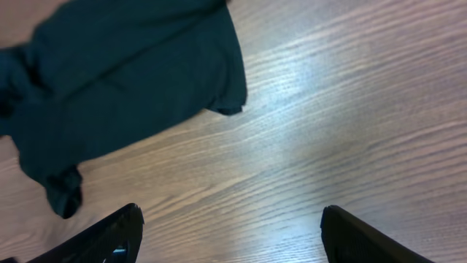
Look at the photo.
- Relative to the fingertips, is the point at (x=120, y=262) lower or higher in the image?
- The point at (x=120, y=262) is lower in the image.
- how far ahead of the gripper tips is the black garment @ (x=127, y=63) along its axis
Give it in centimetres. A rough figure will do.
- About 33 centimetres along the axis.
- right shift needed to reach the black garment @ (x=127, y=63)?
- no
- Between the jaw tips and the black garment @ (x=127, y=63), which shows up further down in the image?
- The jaw tips are further down in the image.
